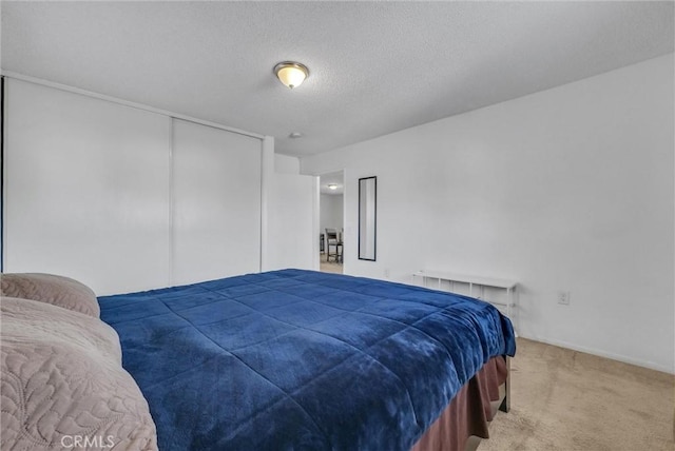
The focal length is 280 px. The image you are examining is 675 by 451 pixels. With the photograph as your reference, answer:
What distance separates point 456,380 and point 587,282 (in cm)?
230

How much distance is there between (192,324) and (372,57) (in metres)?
2.21

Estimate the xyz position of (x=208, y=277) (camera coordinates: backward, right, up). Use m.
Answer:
(-3.61, -1.64, -0.66)

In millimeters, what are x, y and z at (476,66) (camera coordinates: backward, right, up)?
(-2389, 1163, 1331)

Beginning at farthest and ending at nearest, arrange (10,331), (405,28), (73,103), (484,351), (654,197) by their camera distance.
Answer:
(73,103)
(654,197)
(405,28)
(484,351)
(10,331)

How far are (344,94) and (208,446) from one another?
2.92m

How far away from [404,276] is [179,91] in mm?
3430

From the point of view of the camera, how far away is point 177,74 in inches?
97.7

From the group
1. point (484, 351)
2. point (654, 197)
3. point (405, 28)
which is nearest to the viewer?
point (484, 351)

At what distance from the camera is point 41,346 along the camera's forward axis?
1.66 ft

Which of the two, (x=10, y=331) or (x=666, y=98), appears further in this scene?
(x=666, y=98)

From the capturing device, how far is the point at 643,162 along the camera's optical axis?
2326 millimetres

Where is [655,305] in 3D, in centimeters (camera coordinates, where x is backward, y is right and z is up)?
(-227, 254, -64)

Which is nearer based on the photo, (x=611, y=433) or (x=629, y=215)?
(x=611, y=433)

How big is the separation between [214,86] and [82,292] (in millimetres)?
2228

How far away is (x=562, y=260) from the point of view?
2.71 meters

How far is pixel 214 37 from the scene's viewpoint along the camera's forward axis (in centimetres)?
201

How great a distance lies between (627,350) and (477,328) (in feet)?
6.72

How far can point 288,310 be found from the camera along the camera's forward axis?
4.69ft

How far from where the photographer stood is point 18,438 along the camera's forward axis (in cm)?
40

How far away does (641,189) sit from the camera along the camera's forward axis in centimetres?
233

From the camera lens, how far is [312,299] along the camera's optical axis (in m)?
1.63
